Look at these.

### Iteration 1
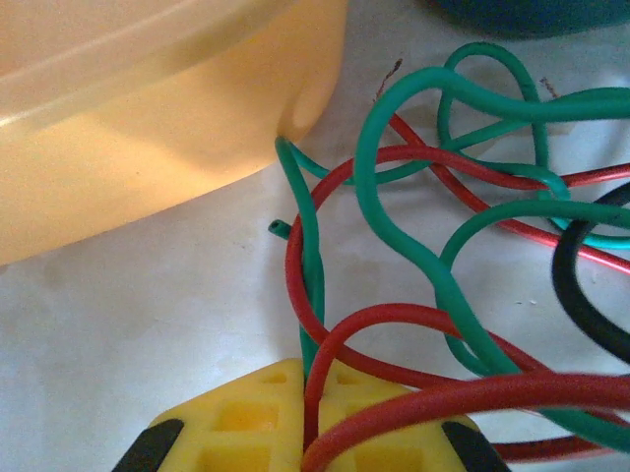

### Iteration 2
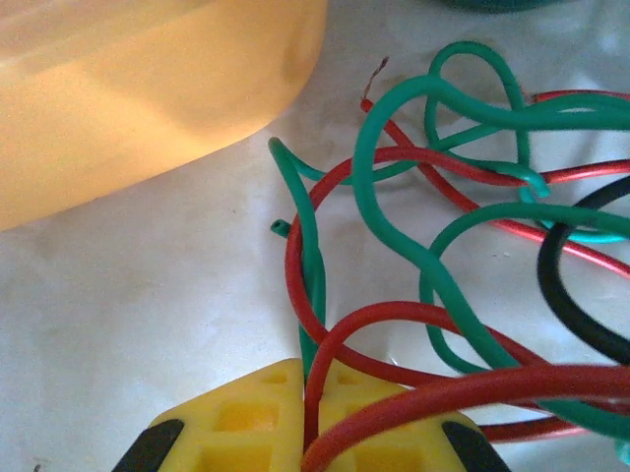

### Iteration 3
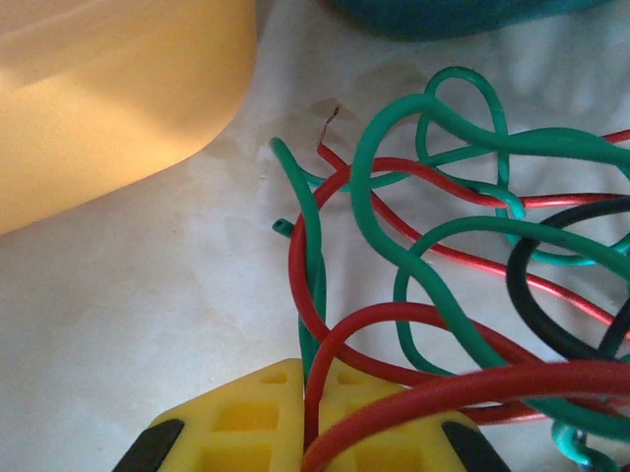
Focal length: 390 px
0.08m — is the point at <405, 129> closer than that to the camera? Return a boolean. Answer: false
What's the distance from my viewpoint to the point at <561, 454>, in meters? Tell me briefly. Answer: Depth: 0.100m.
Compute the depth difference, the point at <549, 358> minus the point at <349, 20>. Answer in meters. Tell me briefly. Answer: Approximately -0.027m.
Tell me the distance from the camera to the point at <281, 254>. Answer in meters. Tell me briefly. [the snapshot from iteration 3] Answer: 0.112m, roughly.
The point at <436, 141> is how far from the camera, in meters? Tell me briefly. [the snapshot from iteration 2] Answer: Estimated at 0.110m.
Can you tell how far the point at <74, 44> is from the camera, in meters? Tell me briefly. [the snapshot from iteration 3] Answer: Estimated at 0.052m.
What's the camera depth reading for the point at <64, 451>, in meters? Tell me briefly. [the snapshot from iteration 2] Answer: About 0.097m.
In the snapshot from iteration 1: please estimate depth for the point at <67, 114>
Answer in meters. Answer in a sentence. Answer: That's 0.047m.
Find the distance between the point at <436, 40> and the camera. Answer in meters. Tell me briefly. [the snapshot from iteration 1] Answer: About 0.116m from the camera.
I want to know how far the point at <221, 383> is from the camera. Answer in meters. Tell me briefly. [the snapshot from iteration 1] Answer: Looks like 0.097m.
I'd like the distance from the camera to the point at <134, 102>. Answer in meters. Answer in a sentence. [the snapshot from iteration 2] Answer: It's roughly 0.068m from the lens.
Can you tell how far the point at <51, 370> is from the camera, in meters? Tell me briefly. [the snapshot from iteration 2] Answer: Roughly 0.102m.
